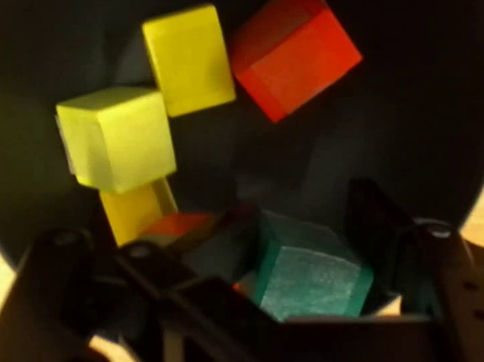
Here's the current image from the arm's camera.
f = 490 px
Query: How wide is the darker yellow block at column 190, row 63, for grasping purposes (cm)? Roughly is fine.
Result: 3 centimetres.
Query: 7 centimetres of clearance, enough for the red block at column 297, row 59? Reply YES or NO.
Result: YES.
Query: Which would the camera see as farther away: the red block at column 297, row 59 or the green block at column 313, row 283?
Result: The red block.
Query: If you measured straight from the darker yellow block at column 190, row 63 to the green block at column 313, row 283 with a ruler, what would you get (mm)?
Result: 95 millimetres.
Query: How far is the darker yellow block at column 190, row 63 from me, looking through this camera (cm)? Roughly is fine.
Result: 19 centimetres.
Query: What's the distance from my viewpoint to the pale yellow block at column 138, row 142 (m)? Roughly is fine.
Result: 0.18 metres.
